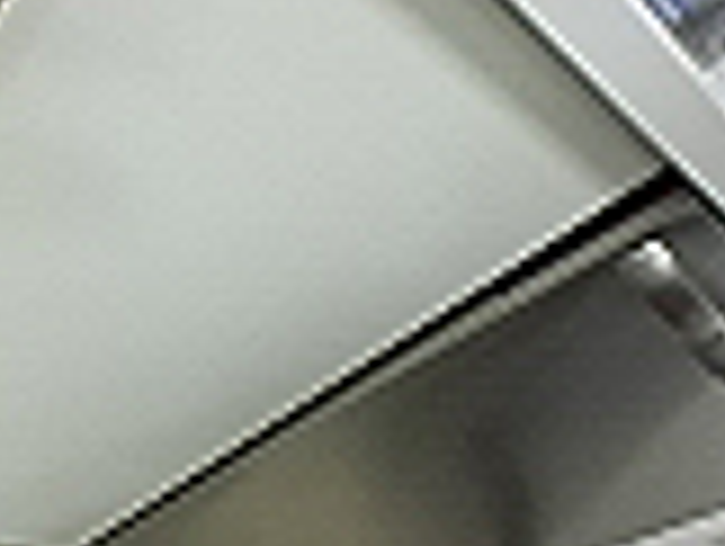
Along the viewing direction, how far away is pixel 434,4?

463mm

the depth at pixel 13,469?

764mm

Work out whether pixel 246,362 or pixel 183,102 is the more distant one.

pixel 246,362

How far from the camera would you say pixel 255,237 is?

581mm

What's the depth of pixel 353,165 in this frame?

548mm

